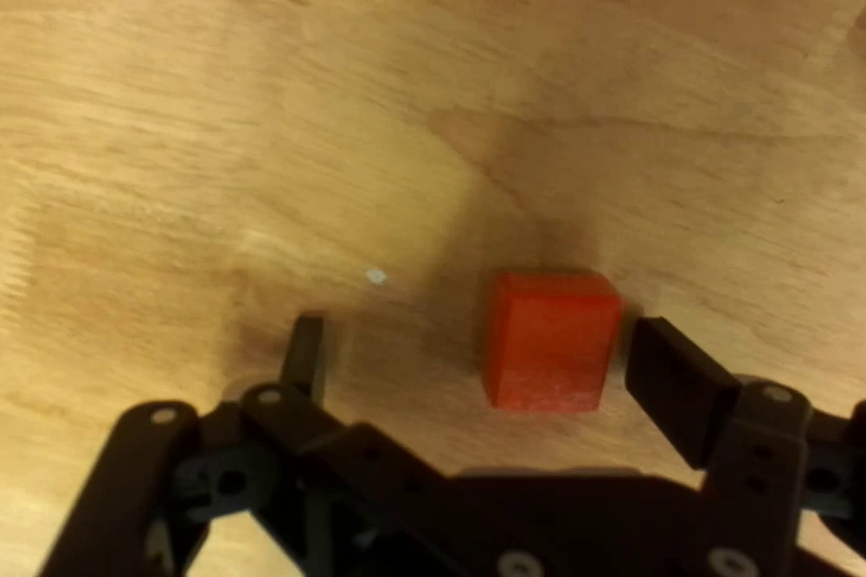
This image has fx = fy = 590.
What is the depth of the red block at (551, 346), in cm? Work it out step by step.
Real size ≈ 3.5 cm
Endpoints: (551, 411), (553, 272)
Apparent size = √((553 - 551)² + (411 - 272)²) = 139 px
Depth = focal length × real size / apparent size = 590 × 3.5 / 139 = 14.9 cm
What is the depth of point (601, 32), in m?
0.131
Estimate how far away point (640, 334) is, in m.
0.155
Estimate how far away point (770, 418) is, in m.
0.109
